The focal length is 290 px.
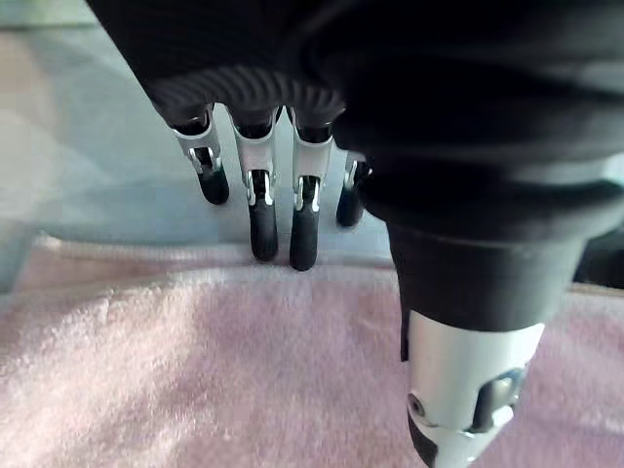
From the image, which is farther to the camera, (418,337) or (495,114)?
(418,337)

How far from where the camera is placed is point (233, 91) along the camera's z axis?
78 millimetres

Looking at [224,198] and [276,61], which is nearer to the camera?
[276,61]

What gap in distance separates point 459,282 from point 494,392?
32 millimetres

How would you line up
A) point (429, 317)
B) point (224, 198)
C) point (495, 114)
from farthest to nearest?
point (224, 198) → point (429, 317) → point (495, 114)

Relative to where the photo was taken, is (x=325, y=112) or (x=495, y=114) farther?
(x=325, y=112)

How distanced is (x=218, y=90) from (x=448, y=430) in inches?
4.12

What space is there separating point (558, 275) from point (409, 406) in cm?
5.5

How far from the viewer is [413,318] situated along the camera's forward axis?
0.068 m

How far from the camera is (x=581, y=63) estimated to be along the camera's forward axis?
0.044 metres

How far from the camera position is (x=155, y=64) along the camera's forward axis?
7.0 centimetres

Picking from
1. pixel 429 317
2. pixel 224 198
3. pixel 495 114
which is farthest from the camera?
pixel 224 198

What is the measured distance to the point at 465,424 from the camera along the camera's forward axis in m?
0.070

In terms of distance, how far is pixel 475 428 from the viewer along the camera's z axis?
0.071 m

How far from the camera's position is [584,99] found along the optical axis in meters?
0.045

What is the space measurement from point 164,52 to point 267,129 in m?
0.057

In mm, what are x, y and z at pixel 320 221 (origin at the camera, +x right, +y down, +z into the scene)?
(0, -12, 155)

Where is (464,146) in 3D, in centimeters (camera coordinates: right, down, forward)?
(2.1, -1.4, 4.3)

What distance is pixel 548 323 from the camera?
145 millimetres

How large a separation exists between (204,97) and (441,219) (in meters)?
0.074

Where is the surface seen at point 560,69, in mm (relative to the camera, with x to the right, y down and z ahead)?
(37, -27, 45)

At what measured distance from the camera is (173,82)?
0.248 feet
